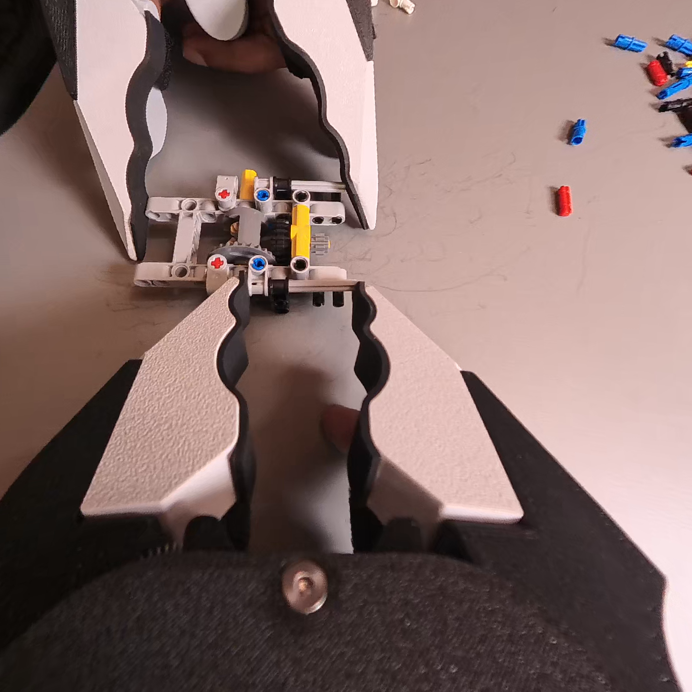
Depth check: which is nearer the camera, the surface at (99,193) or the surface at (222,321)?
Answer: the surface at (222,321)
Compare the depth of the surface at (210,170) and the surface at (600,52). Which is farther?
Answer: the surface at (600,52)
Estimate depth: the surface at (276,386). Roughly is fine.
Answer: approx. 6 inches
